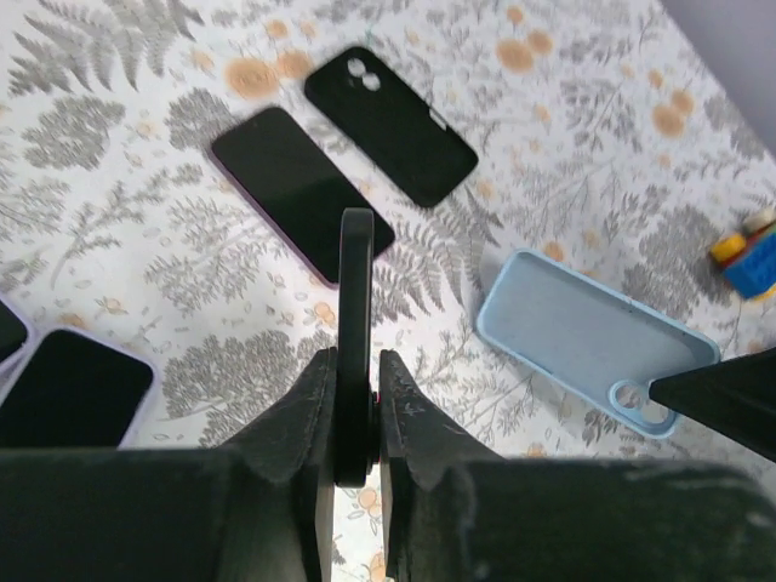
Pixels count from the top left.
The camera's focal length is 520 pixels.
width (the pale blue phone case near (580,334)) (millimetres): 76
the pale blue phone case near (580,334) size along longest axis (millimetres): 128
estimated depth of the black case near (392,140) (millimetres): 432
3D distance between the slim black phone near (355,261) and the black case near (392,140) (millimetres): 323
